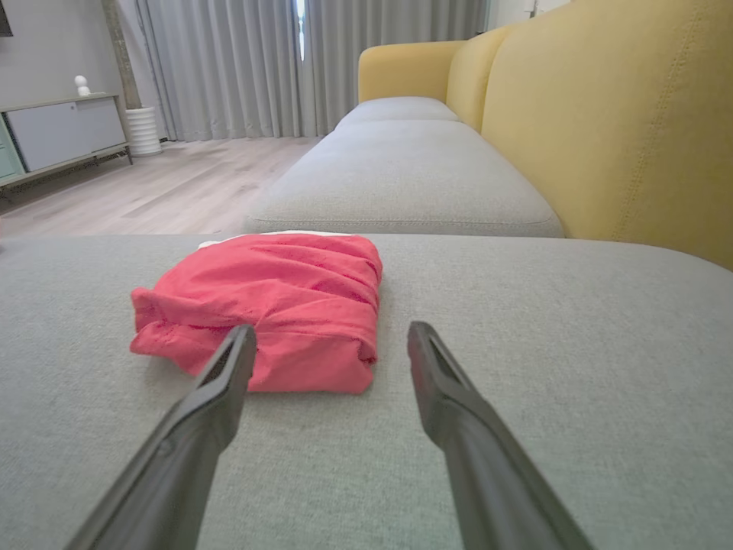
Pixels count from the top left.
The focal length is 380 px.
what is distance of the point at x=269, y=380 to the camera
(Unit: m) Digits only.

0.20

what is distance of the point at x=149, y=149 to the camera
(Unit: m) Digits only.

3.04

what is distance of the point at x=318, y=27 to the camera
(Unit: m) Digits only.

3.29

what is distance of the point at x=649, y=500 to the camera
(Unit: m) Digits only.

0.17

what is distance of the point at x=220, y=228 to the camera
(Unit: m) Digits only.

1.58

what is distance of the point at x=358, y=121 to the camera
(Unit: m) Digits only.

1.65

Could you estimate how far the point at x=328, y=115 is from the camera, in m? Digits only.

3.57

